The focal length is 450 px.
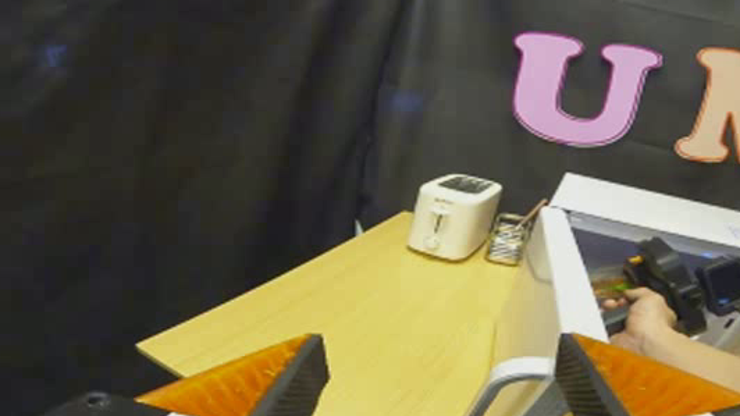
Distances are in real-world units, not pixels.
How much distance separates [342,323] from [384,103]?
0.636 metres

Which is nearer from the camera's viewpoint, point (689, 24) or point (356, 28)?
point (689, 24)

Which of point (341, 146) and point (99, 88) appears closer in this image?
point (99, 88)

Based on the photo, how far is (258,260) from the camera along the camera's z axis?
94.6 centimetres

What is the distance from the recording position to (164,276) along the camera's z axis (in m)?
0.772

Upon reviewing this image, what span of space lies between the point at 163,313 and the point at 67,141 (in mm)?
420

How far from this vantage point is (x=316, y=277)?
0.745 metres

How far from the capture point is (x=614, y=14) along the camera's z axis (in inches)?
28.72

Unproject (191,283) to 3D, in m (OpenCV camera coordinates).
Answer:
(-0.360, 0.171, 0.827)

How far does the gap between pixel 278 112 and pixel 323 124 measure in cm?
13.7

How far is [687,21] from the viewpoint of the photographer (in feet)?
2.140

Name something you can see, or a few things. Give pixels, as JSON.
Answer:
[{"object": "door", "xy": [529, 348]}]

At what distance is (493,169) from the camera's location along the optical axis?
0.978 m

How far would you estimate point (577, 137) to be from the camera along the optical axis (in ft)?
2.792

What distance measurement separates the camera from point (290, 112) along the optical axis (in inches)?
34.00

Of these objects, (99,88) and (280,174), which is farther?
(280,174)

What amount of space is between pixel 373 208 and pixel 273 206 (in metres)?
0.303

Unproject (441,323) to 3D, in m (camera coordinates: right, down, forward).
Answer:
(0.103, 0.200, 0.645)
